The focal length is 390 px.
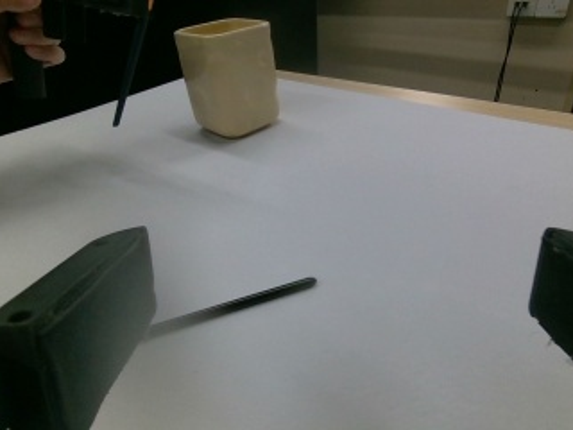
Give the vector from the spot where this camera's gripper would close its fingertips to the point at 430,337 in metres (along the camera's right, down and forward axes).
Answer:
(0.061, 0.058, 0.087)

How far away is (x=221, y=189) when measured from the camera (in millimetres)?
352

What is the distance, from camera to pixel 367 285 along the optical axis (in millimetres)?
234

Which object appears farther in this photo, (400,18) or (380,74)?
(380,74)

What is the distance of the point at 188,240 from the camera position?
0.294 meters

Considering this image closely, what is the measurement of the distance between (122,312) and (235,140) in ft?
1.230

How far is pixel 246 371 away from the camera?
0.648 feet

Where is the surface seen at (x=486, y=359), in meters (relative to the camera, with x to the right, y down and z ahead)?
(0.097, 0.070, 0.183)

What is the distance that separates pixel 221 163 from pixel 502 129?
289 mm

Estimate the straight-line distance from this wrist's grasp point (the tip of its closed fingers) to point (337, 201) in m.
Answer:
0.204

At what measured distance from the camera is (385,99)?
494mm

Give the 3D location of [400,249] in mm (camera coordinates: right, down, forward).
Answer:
(76, 23, 256)

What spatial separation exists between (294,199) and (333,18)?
160.5cm

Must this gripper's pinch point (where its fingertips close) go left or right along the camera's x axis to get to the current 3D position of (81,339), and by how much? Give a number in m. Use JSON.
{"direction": "left", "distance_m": 0.047}

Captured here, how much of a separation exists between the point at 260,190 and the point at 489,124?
0.842ft

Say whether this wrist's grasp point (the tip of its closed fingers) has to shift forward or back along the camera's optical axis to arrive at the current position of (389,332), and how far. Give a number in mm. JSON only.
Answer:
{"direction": "forward", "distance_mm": 93}

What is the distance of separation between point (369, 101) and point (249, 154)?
7.42 inches

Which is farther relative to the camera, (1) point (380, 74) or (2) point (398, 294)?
(1) point (380, 74)

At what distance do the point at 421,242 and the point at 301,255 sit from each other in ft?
0.269

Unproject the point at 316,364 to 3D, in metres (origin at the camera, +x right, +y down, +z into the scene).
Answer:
(0.015, 0.075, 0.195)

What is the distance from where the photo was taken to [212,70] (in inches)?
15.44

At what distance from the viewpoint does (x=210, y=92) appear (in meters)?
0.412

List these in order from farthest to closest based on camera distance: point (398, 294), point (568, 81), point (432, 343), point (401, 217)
1. point (568, 81)
2. point (401, 217)
3. point (398, 294)
4. point (432, 343)

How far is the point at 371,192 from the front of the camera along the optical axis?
31.8cm

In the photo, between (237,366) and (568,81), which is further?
(568,81)

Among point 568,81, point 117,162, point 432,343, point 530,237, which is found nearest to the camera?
point 432,343

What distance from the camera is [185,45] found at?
404mm
